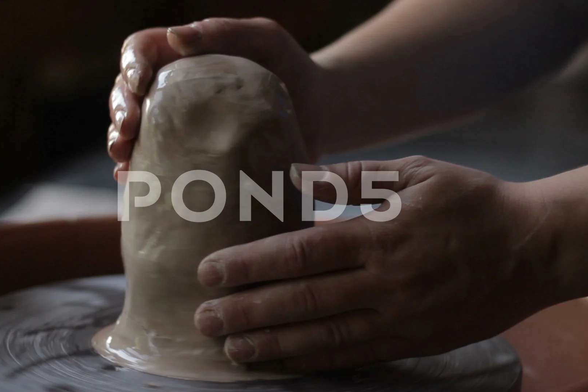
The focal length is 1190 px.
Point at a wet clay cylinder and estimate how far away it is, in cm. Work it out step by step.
Location: (174, 245)
Endpoints: (154, 373), (238, 58)
Size in the image = √((238 - 154)² + (373 - 58)²) = 326 px
Real size ≈ 17.0 cm
Depth = focal length × real size / size in the image = 1190 × 17.0 / 326 = 62.1 cm
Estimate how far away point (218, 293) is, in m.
0.614
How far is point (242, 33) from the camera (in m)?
0.712
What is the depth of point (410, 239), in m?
0.585
